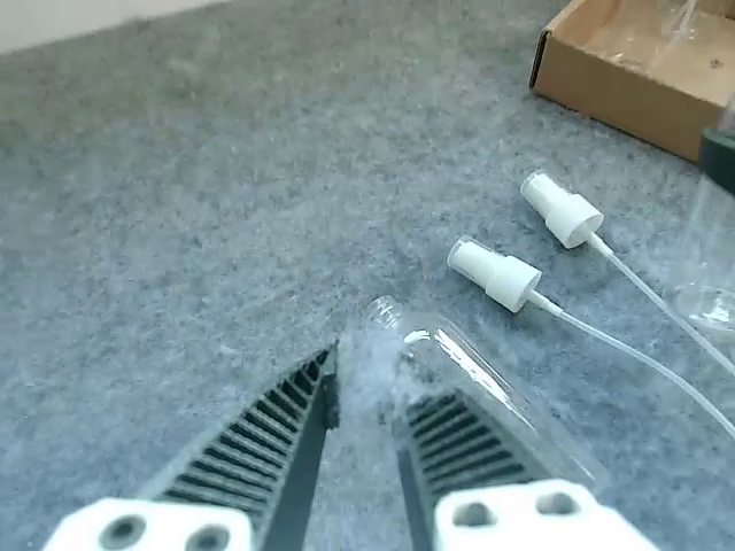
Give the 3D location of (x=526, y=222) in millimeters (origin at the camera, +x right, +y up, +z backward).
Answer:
(85, 27, -276)

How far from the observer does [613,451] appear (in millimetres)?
210

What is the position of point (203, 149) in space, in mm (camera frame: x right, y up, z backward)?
(-102, 77, -326)

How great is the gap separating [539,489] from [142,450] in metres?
0.198

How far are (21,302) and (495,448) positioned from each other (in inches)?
10.84

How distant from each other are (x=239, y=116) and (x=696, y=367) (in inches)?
11.48

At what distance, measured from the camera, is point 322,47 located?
0.375m

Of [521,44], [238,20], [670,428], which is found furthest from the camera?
[238,20]

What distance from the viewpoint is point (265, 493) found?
0.274 feet

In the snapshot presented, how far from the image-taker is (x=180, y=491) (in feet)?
0.269

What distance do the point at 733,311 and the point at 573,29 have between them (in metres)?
0.189

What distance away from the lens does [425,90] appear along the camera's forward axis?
0.342 metres

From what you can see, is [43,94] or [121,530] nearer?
[121,530]

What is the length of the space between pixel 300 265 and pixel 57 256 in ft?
0.450

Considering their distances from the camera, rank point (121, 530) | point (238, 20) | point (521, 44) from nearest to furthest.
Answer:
point (121, 530) → point (521, 44) → point (238, 20)

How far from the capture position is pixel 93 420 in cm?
23.5

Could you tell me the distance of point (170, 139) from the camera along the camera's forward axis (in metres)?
0.334

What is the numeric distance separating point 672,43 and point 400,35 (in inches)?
7.22

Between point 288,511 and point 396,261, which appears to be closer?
point 288,511

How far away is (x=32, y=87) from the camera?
37.5 centimetres

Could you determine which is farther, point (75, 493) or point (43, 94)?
point (43, 94)

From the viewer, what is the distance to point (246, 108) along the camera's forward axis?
345 millimetres

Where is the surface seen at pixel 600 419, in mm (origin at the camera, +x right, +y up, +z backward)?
(97, -61, -218)
